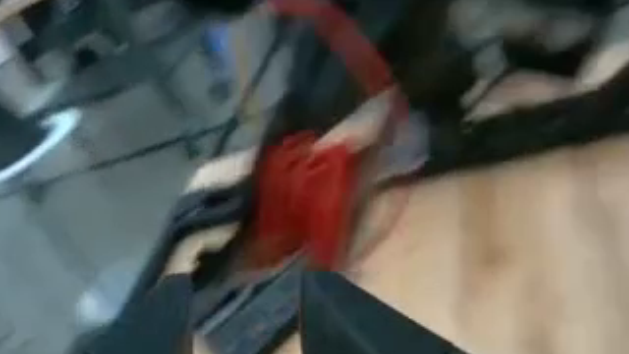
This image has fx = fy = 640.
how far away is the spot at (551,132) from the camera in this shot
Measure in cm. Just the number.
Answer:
70.2
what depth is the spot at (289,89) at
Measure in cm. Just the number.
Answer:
24.0
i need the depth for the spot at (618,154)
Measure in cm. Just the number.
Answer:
67.5
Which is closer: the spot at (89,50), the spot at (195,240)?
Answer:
spot at (195,240)
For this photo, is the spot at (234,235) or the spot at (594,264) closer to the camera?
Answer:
spot at (594,264)
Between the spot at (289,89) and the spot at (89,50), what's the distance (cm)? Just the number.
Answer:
388.4
